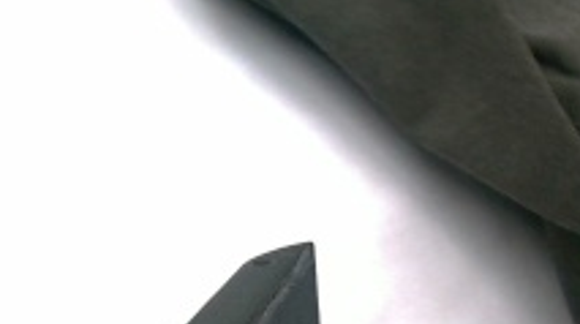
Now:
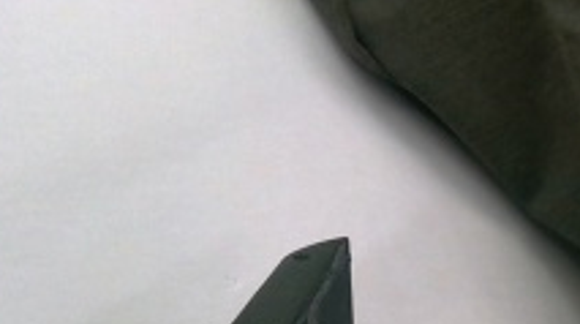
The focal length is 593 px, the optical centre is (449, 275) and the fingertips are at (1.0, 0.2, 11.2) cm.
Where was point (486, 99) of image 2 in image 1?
out of view
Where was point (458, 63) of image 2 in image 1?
out of view
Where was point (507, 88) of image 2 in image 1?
out of view
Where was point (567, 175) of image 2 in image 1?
[475, 90]
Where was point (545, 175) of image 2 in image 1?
[441, 91]
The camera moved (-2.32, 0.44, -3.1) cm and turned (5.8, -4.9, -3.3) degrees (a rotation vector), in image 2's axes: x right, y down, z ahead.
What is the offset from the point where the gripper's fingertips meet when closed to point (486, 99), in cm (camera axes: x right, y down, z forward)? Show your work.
In image 1: out of view, so can't triangulate
Depth ≈ 21.0 cm
Right of the camera = (x - centre x) * depth / focal length = (486 - 449) * 21.0 / 593 = 1.3 cm
Down from the camera = (y - centre y) * depth / focal length = (99 - 275) * 21.0 / 593 = -6.2 cm
From the fingertips = (right, down, depth) - fingertips = (1.3, -6.2, 21.0) - (1.0, 0.2, 11.2) = (0.3, -6.4, 9.8) cm
Would the fingertips close on that exact spot? no
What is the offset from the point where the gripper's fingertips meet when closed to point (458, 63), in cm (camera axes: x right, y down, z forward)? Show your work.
In image 1: out of view, so can't triangulate
Depth ≈ 21.1 cm
Right of the camera = (x - centre x) * depth / focal length = (458 - 449) * 21.1 / 593 = 0.3 cm
Down from the camera = (y - centre y) * depth / focal length = (63 - 275) * 21.1 / 593 = -7.5 cm
From the fingertips = (right, down, depth) - fingertips = (0.3, -7.5, 21.1) - (1.0, 0.2, 11.2) = (-0.7, -7.7, 9.9) cm
Would the fingertips close on that exact spot? no
